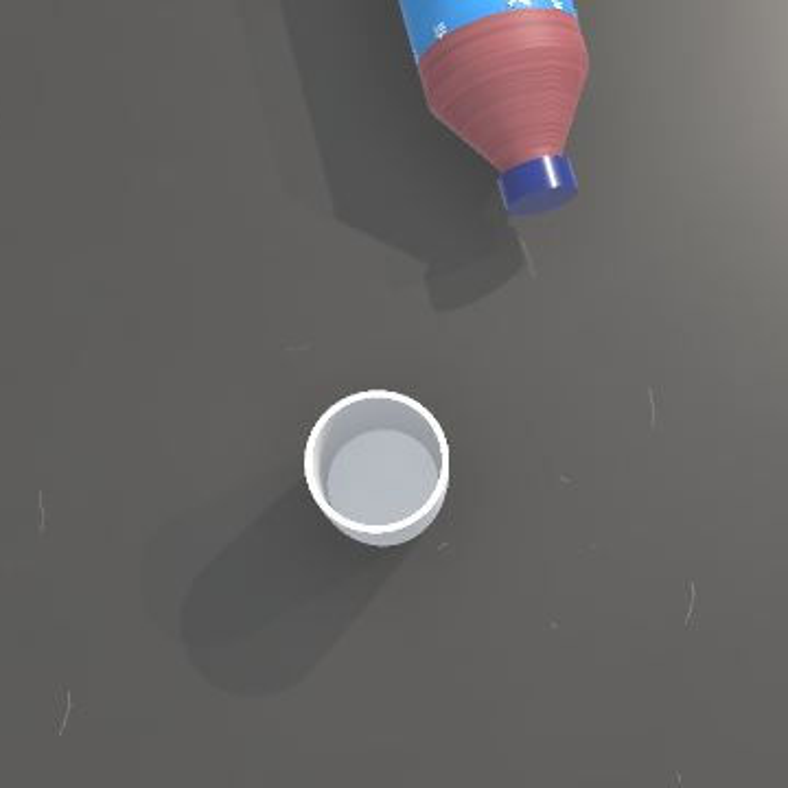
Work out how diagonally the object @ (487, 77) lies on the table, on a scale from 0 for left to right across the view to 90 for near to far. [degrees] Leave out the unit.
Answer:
76
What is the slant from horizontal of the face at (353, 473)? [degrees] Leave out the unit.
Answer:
0
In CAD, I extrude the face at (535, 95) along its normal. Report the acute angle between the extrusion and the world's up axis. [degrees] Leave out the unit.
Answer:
35
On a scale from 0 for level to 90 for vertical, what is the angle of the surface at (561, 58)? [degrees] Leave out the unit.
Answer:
49
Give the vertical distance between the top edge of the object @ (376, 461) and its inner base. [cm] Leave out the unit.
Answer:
5
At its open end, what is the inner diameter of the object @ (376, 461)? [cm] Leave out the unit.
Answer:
5
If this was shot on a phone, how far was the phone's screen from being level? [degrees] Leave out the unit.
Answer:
13
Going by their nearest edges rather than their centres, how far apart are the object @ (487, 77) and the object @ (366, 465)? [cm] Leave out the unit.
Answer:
9
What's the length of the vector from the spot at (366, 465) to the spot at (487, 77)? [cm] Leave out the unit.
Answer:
16
